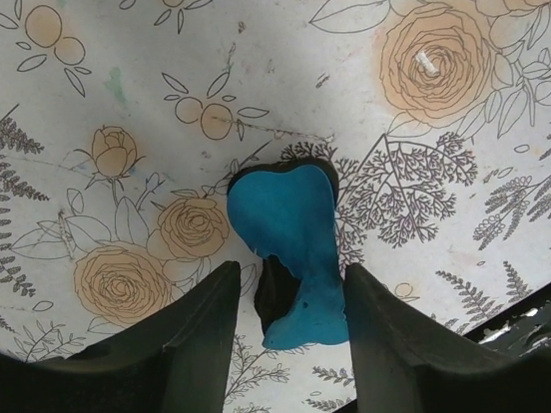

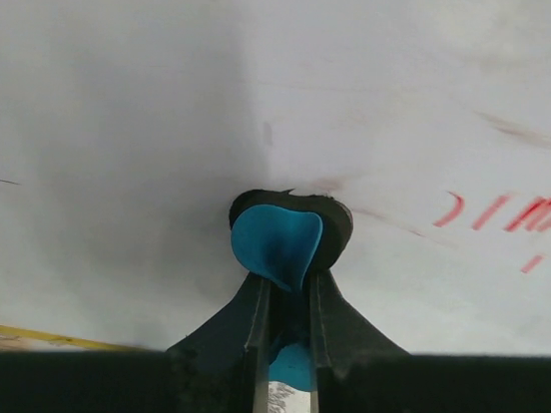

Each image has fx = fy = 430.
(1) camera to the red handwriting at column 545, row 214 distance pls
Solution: The camera is 0.128 m from the red handwriting at column 545, row 214.
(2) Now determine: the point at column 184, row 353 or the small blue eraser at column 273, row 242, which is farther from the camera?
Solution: The small blue eraser at column 273, row 242 is the farther one.
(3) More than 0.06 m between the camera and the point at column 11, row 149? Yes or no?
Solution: Yes
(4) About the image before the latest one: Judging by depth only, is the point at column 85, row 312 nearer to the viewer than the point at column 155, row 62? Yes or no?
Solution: No
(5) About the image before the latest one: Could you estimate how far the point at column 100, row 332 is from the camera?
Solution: 0.186 m, roughly.
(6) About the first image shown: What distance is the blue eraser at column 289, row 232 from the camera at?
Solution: 0.146 m, roughly.
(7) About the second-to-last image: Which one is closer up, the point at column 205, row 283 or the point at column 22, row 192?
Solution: The point at column 205, row 283 is closer.
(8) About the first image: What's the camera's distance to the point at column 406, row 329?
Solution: Close to 0.085 m.
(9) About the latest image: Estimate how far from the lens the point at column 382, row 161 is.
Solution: 0.122 m, roughly.
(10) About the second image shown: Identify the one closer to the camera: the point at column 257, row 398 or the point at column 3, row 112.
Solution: It's the point at column 257, row 398.
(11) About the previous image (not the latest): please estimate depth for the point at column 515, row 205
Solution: The camera is 0.161 m from the point at column 515, row 205.
